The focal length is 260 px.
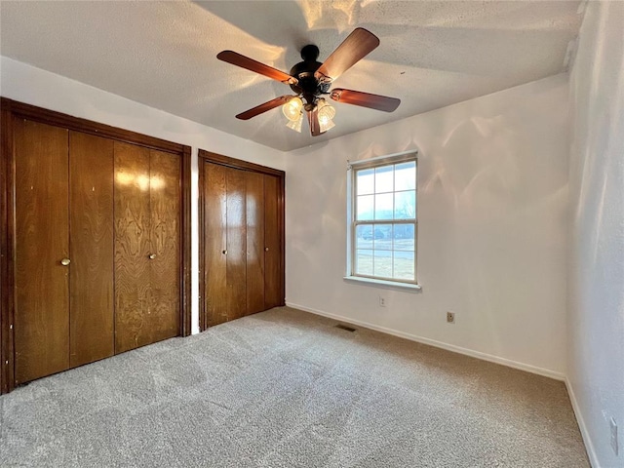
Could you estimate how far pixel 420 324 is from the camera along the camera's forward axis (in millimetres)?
2811

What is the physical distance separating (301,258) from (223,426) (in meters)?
2.54

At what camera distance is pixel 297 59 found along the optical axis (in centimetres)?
193

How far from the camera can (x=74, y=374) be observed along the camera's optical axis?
216 centimetres

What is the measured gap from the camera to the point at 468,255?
8.28ft

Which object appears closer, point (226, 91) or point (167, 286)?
point (226, 91)

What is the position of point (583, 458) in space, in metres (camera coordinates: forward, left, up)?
(1.37, -1.42, -1.18)

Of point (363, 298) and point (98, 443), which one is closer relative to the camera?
point (98, 443)

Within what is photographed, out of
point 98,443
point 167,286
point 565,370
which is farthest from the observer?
point 167,286

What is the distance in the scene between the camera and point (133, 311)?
2631 millimetres

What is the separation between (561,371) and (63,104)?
15.2ft

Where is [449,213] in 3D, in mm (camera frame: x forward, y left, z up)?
(2631, -1387, 211)

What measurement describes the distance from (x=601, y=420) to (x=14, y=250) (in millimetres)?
3766

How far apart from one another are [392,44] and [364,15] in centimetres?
33

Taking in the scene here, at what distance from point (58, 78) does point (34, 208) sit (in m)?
1.09

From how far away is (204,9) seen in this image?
149cm

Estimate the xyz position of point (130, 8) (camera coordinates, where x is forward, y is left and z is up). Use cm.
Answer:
(149, 104, 129)

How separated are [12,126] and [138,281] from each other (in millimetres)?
1550

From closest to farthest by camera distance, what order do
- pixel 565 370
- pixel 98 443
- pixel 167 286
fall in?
pixel 98 443 < pixel 565 370 < pixel 167 286

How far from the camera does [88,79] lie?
221 cm

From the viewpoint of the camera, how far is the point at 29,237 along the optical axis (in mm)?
2049

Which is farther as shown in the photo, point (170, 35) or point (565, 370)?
point (565, 370)

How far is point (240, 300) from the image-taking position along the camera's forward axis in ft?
11.8
